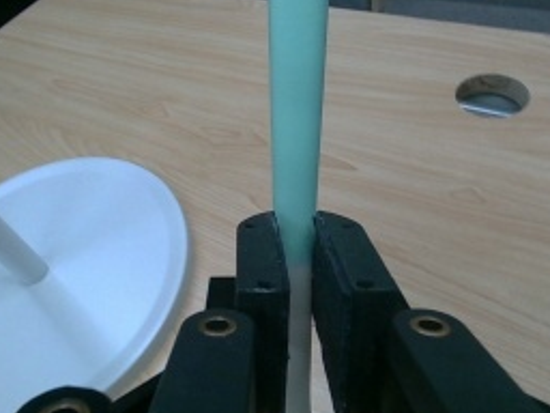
Operator: Could you estimate how far the surface at x=424, y=104 is from the camera (cm)?
Robot: 35.9cm.
Operator: Give me the range from the camera to the surface at x=329, y=117. (in cm)
Robot: The camera is 36.6cm from the surface at x=329, y=117.
Operator: What distance is there between the surface at x=512, y=48 and the surface at x=329, y=117 (cm)?
Robot: I get 16.0cm.
Operator: Between the surface at x=340, y=203 and the surface at x=424, y=104, how far is it (cm)?
Robot: About 11.3cm apart.
Operator: Which is nearer to the camera, would you say: the surface at x=267, y=108 or the surface at x=340, y=203?
Robot: The surface at x=340, y=203 is in front.
